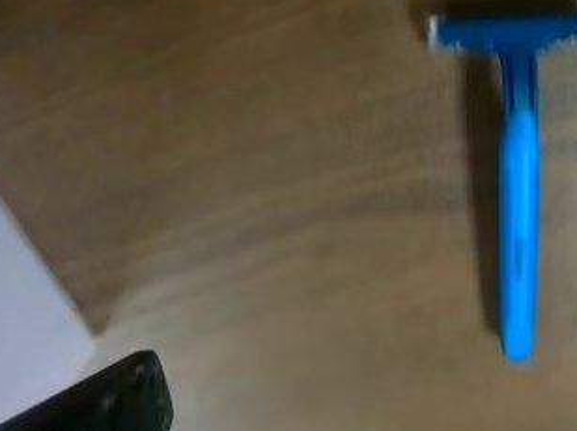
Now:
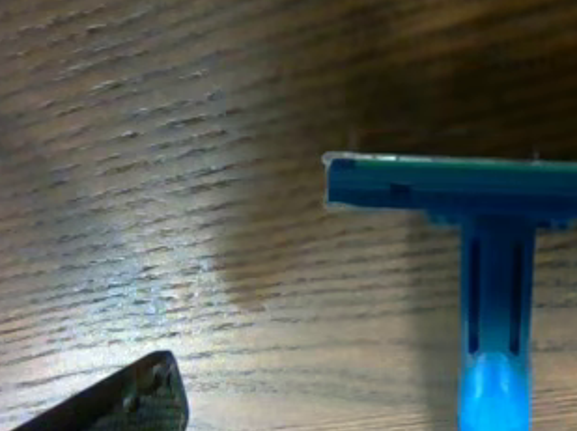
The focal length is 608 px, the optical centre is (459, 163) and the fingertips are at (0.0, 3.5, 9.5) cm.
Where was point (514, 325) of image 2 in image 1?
[531, 93]
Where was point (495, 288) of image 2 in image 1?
[520, 72]
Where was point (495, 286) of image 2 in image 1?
[520, 72]
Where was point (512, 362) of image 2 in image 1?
[530, 113]
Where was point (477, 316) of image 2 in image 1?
[509, 92]
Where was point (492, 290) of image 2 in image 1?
[518, 73]
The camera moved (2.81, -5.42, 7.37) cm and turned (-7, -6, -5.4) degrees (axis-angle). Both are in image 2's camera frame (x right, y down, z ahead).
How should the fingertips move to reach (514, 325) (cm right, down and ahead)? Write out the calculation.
Match in image 1: (531, 93)
Lens distortion: small
Corrected for the turn = (531, 93) rotated by (7, 6, 5.4) degrees = (609, 25)
Shift in y = 25 - 325 = -300 px
Pixels from centre = 25 - 163 = -138 px
Depth = (focal length * move down - pixels from centre * move ahead) / shift = (608 * (-5.42) - (-138) * 7.37) / (-300) = (-3295.36 - (-1017.06)) / (-300) = -2278.3 / (-300) = 7.6 cm
Right of the camera = (x - centre x) * depth / focal length = (514 - 459) * 7.6 / 608 = 0.7 cm
Down from the camera = (y - centre y) * depth / focal length = (325 - 163) * 7.6 / 608 = 2.0 cm
Offset = (right, down, depth) - fingertips = (0.7, 2.0, 7.6) - (0.0, 3.5, 9.5) = (0.7, -1.5, -1.9) cm
Is that point where the fingertips would close? no
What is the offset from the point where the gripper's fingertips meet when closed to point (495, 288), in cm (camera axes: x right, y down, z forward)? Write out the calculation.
Match in image 1: (520, 72)
Lens distortion: small
Corrected for the turn = (520, 72) rotated by (7, 6, 5.4) degrees = (600, 2)
Shift in y = 2 - 288 = -286 px
Pixels from centre = 2 - 163 = -161 px
Depth = (focal length * move down - pixels from centre * move ahead) / shift = (608 * (-5.42) - (-161) * 7.37) / (-286) = (-3295.36 - (-1186.57)) / (-286) = -2108.79 / (-286) = 7.4 cm
Right of the camera = (x - centre x) * depth / focal length = (495 - 459) * 7.4 / 608 = 0.4 cm
Down from the camera = (y - centre y) * depth / focal length = (288 - 163) * 7.4 / 608 = 1.5 cm
Offset = (right, down, depth) - fingertips = (0.4, 1.5, 7.4) - (0.0, 3.5, 9.5) = (0.4, -2.0, -2.1) cm
Is that point where the fingertips would close? no
